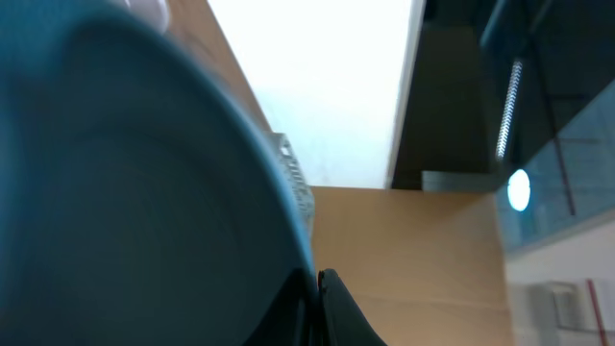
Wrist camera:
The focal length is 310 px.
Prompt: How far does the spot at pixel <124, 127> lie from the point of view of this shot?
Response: ~12.9 cm

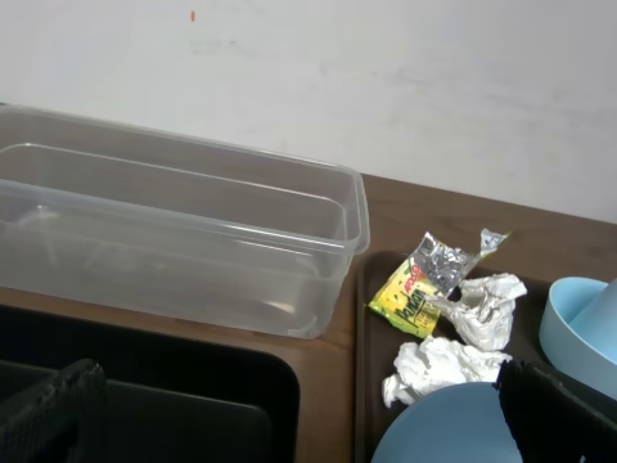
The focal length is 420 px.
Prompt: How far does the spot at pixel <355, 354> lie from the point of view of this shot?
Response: ~32.1 cm

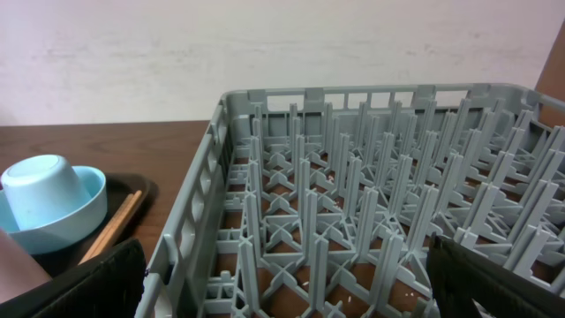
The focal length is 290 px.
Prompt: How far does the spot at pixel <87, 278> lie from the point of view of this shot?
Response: ~7.1 cm

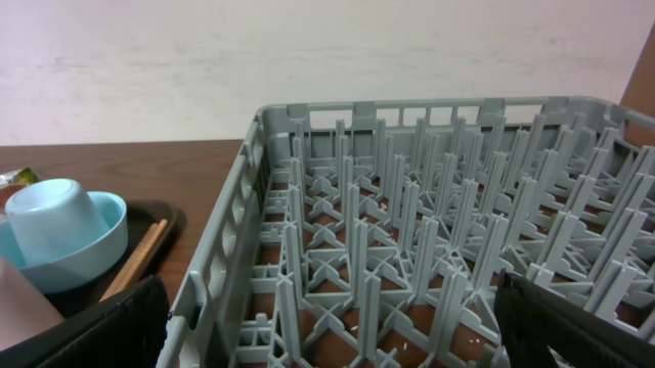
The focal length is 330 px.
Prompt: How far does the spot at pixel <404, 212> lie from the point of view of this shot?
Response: ~31.4 cm

